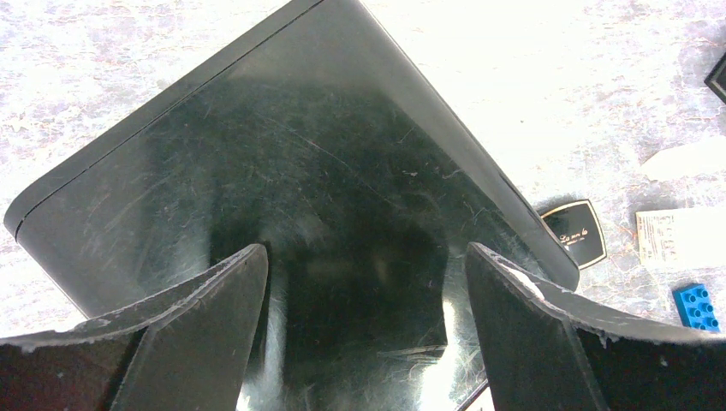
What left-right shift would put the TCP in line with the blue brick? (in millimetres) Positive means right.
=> 345
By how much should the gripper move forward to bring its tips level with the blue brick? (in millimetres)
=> 89
